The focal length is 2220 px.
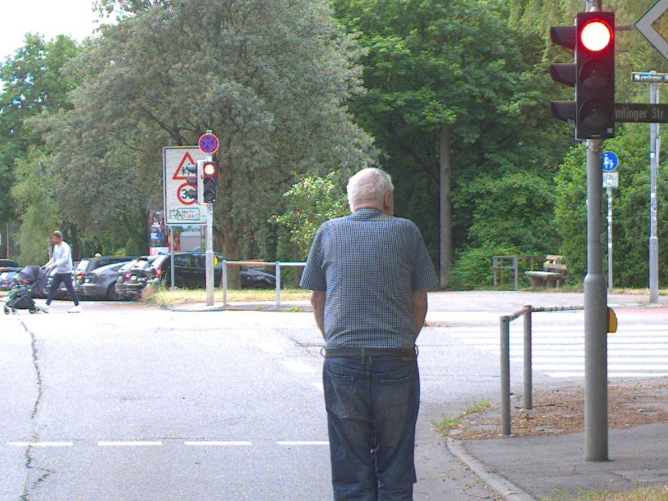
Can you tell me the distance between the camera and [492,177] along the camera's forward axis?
214ft

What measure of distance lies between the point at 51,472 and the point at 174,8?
39641 millimetres

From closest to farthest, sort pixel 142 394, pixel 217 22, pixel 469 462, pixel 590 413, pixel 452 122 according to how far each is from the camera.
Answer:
pixel 469 462
pixel 590 413
pixel 142 394
pixel 217 22
pixel 452 122

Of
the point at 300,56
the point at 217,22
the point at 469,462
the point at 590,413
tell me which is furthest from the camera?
the point at 300,56

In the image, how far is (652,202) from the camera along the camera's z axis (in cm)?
4810

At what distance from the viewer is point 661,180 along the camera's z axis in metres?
47.5

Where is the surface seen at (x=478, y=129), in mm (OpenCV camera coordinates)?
(4914, -4085, 75654)

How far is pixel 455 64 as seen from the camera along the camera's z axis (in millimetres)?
63569

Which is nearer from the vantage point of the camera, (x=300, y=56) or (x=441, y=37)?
(x=300, y=56)

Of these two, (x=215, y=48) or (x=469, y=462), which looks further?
(x=215, y=48)

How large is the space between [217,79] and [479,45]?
1189 centimetres

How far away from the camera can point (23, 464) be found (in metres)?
16.0

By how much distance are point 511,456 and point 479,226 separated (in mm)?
51625

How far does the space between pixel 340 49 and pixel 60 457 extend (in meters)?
39.7

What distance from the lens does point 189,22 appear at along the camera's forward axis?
54.4 m

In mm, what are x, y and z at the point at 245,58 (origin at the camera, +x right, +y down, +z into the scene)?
(-2164, -4674, 54460)

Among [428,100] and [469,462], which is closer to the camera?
[469,462]

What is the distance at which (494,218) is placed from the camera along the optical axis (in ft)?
211

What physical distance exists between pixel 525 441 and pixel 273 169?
3976 cm

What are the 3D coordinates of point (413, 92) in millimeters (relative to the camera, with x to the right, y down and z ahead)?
(2306, -4535, 64118)

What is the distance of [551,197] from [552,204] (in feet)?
3.89

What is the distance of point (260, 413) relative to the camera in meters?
20.3

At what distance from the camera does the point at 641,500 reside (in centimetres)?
1309
